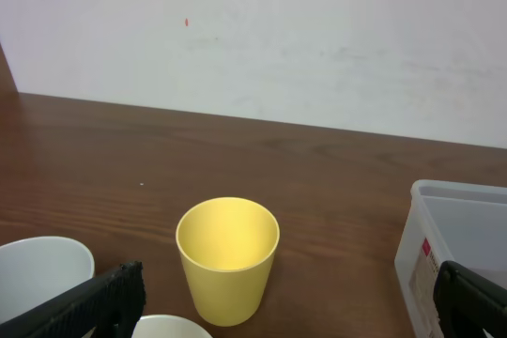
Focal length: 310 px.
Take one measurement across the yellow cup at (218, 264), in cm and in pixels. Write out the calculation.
Real size ~ 9.9 cm
Edge pixels: (203, 317), (239, 198)
Apparent size = sqrt((239 - 203)**2 + (317 - 198)**2) = 124 px
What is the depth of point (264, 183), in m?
0.43
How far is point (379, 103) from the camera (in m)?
0.58
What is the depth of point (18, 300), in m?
0.20
